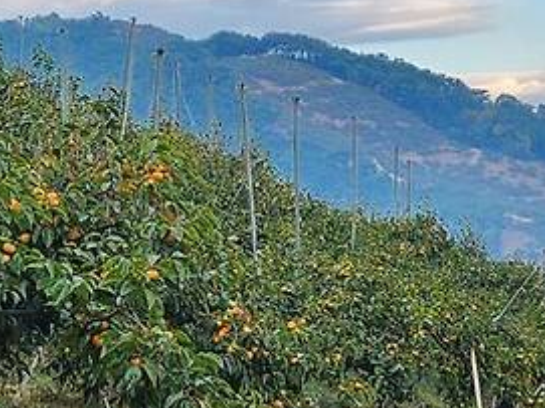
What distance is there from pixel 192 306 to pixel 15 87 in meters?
12.2

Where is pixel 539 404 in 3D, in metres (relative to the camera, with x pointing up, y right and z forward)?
(-3.59, 4.74, 26.29)

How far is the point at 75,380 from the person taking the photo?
11127 millimetres

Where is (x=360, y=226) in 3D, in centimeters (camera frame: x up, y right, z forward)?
(-57, 225, 3761)

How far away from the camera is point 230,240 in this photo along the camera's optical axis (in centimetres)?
1495

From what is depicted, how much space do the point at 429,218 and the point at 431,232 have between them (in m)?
0.95

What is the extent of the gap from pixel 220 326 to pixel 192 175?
1.29m

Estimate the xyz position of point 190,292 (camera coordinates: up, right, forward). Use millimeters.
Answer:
(-668, -621, 10949)

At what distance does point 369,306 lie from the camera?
24.2m

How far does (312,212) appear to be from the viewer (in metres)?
37.3

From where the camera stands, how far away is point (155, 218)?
10.3 m

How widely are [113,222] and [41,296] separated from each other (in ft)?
2.57

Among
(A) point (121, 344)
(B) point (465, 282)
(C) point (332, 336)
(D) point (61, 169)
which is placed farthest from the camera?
(B) point (465, 282)

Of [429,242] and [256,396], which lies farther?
[429,242]

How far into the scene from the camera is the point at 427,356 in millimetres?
24080

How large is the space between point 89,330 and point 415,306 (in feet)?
51.7

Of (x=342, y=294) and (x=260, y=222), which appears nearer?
(x=342, y=294)

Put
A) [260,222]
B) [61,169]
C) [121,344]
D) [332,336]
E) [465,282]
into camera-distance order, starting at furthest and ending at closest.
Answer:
[465,282] → [260,222] → [332,336] → [61,169] → [121,344]

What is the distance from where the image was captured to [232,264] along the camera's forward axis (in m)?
11.8

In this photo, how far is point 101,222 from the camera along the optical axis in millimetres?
10340

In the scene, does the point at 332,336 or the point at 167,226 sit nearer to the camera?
the point at 167,226

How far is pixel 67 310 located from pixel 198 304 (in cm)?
180

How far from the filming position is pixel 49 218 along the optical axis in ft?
31.9
